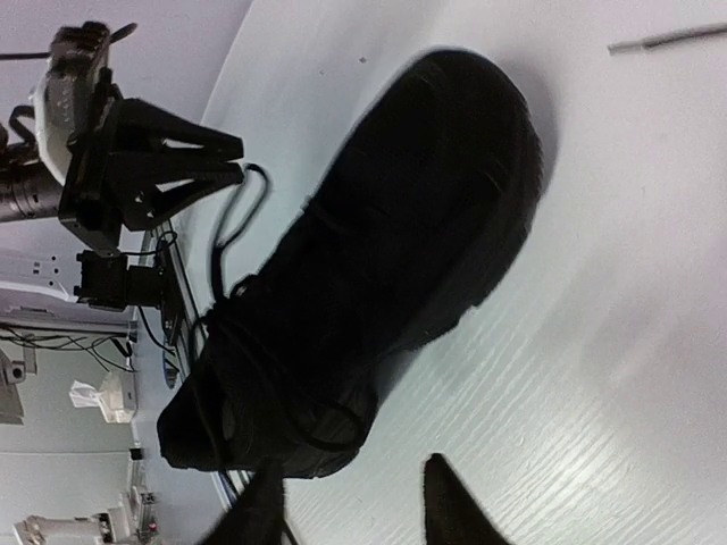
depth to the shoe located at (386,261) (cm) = 14.7
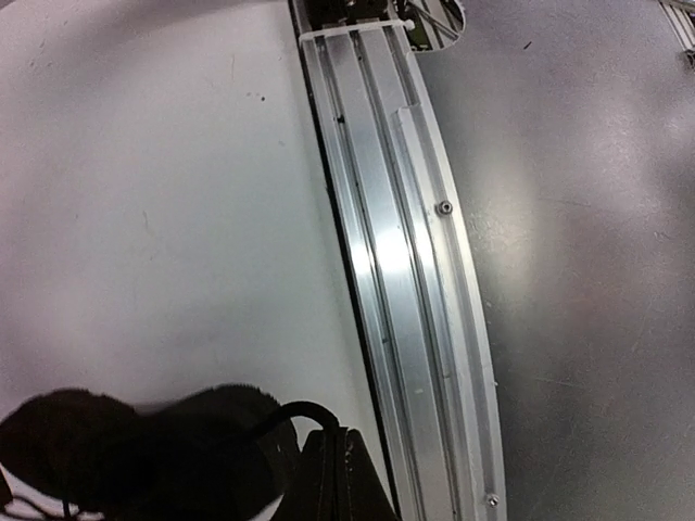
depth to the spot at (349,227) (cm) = 26.2
